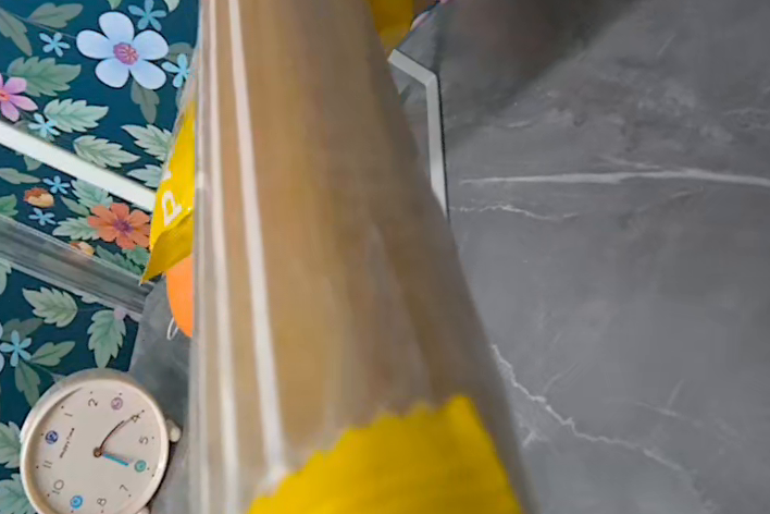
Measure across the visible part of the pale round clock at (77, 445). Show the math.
True size ~ 12.9 cm
Edges: (24, 424), (161, 479)
Size in pixels = sqrt((161 - 24)**2 + (479 - 424)**2) = 148 px
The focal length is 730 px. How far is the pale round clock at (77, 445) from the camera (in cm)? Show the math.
Distance from the camera = focal length * true size / size in pixels = 730 * 12.9 / 148 = 63.6 cm
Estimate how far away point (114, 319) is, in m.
0.988
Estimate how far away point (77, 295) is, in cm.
97.0
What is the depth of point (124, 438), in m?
0.649
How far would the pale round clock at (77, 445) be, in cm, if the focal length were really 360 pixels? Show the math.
Distance from the camera = focal length * true size / size in pixels = 360 * 12.9 / 148 = 31.4 cm
